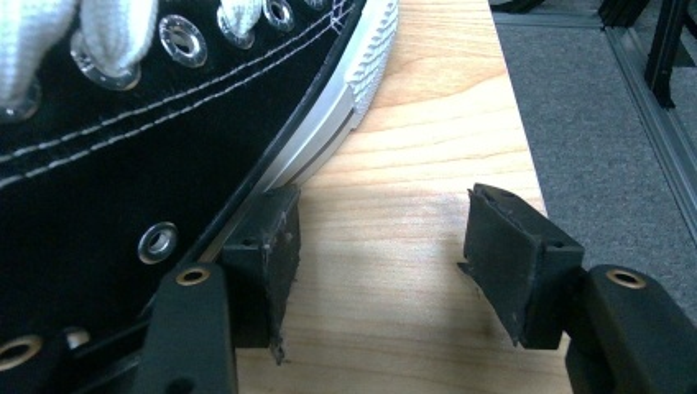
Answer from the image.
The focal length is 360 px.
Input: What's the distance from my viewpoint to the spot at pixel <176, 181>, in cm? Round it.
Output: The camera is 7 cm from the spot at pixel <176, 181>.
Input: Guess how far the spot at pixel <273, 219> is from the lens. Measure in cm. Round it.
Output: 7 cm from the camera.
Input: Who's farther from the camera here, the spot at pixel <216, 224> or the spot at pixel <462, 260>?
Output: The spot at pixel <462, 260> is farther.
Input: Camera distance of the spot at pixel <479, 210>, in cm? Round it.
Output: 9 cm.
